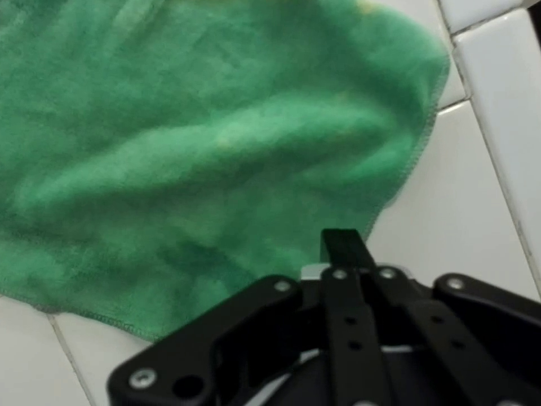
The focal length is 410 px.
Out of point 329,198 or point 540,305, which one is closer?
point 540,305

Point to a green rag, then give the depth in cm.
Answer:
[170,168], 19.1 cm

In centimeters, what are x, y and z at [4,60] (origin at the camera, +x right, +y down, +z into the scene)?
(-12.2, -6.6, 19.0)

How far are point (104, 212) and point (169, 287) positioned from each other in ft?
0.154

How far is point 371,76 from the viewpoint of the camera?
19.1cm

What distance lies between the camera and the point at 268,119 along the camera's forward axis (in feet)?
0.637

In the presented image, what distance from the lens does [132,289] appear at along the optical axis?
7.70 inches

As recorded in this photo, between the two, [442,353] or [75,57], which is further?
[75,57]

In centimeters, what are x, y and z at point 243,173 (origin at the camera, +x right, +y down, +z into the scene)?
(-1.3, -1.4, 19.2)

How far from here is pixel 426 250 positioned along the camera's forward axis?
0.201 metres

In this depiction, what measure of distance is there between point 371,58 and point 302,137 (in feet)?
0.155

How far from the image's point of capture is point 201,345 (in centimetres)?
9.5

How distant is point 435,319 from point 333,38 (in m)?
0.138

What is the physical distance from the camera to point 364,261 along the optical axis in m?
0.138

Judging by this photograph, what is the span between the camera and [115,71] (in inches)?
7.53

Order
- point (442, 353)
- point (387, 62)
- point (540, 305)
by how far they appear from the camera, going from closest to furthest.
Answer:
point (442, 353) → point (540, 305) → point (387, 62)

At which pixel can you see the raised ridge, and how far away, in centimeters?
[221,136], 19.3 centimeters

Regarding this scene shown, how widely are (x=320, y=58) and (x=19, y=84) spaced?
0.139 m

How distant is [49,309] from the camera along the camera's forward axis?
19.9 cm
